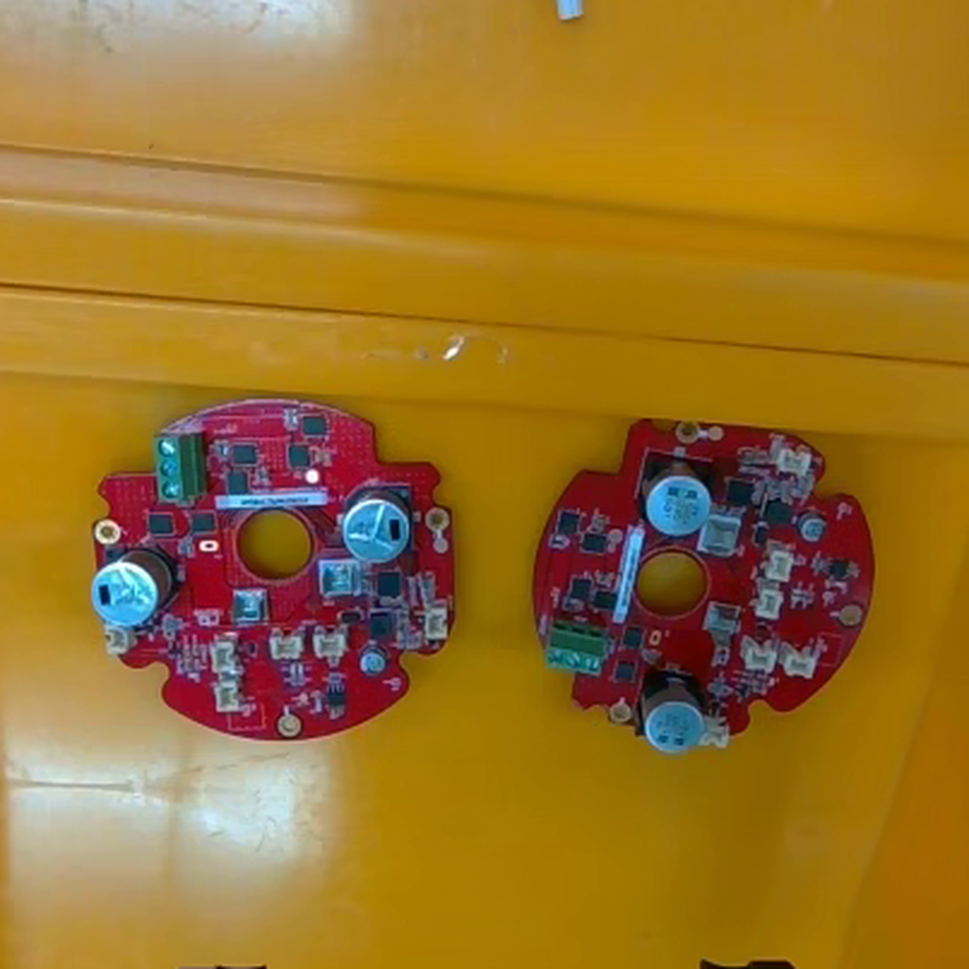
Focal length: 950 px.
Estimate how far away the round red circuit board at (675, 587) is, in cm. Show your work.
Actual size ≈ 9.0 cm
Edges: (534, 580), (868, 597)
Size in the image = √((868 − 534)² + (597 − 580)²) = 334 px
Distance from the camera = focal length × actual size / size in the image = 950 × 9.0 / 334 = 25.6 cm
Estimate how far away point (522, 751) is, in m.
0.283
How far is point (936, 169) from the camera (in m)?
0.227
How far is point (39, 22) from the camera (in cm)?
20.3
